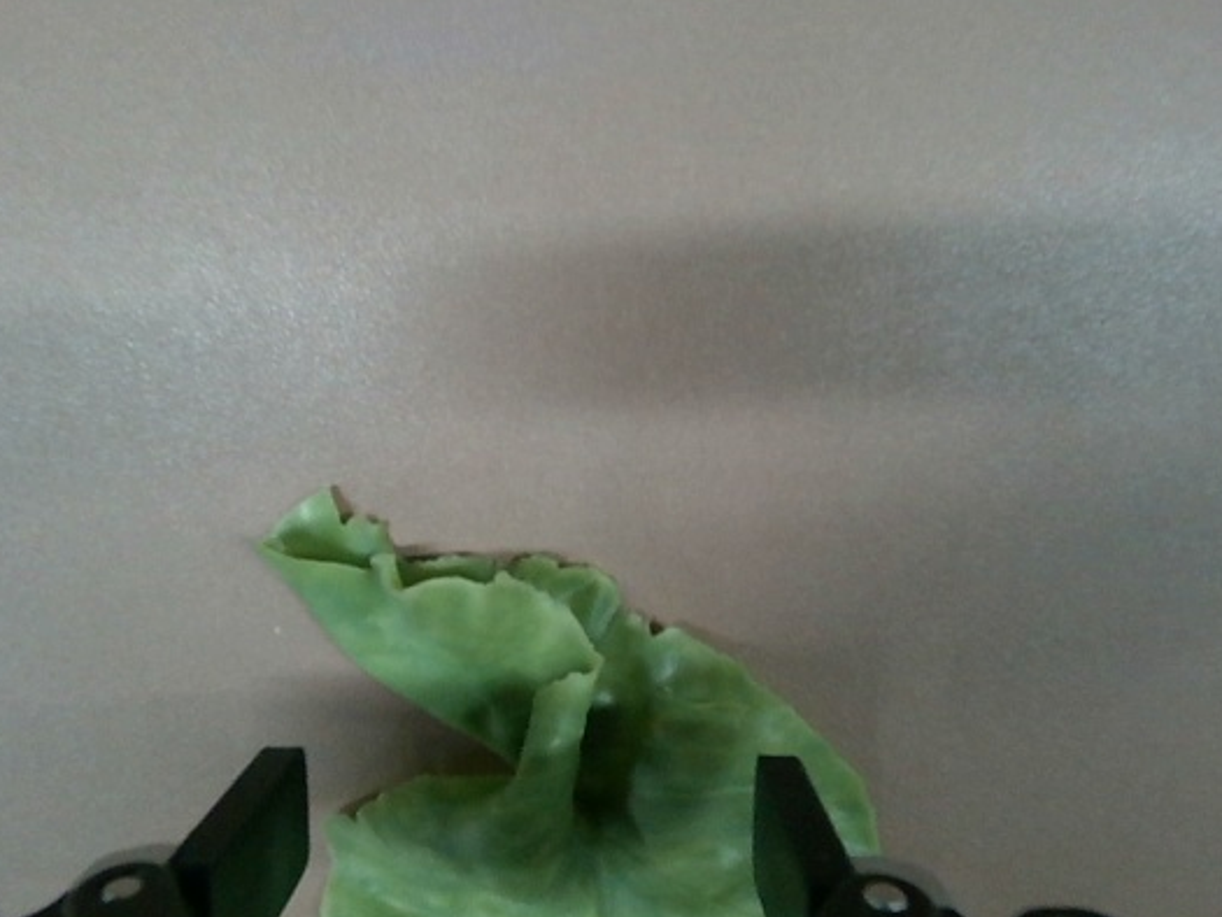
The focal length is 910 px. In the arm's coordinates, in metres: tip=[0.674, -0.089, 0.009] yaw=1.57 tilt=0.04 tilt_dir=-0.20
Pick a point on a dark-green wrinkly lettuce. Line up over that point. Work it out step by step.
Dark-green wrinkly lettuce: pixel (571, 883)
Where the gripper would land: (530, 809)
Gap right in the image ≈ 0.007 m
Gap up in the image ≈ -0.015 m
Image right, in the arm's axes = (cos(yaw), sin(yaw)) = (cos(1.57), sin(1.57)) = (0.001, 1.000)
Image up, in the arm's axes = (-sin(yaw), cos(yaw)) = (-1.000, 0.001)
Move = gap right · image right + gap up · image up = 0.007 · (0.001, 1.000) + (-0.015) · (-1.000, 0.001) = (0.015, 0.007) m
Goal = tip + move = (0.674, -0.089) + (0.015, 0.007) = (0.689, -0.082) m
Length of the move = √(0.015² + 0.007²) = 0.017 m
Lined up before the move (within 0.02 m)? 0.017 < 0.02, so yes
